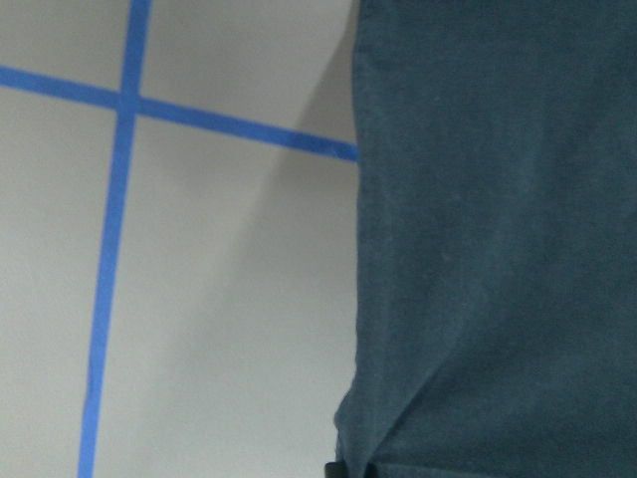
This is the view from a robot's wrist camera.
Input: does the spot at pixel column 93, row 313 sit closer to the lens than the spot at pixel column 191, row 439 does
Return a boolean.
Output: true
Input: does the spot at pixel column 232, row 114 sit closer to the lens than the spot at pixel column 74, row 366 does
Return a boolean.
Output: true
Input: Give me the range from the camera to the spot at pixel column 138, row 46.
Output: about 23.6 cm
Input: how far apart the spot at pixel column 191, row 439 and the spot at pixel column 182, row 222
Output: about 16.2 cm
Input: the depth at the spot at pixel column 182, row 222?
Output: about 27.0 cm
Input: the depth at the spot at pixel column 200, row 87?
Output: about 24.6 cm
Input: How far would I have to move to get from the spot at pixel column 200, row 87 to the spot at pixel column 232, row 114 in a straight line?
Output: about 2.1 cm
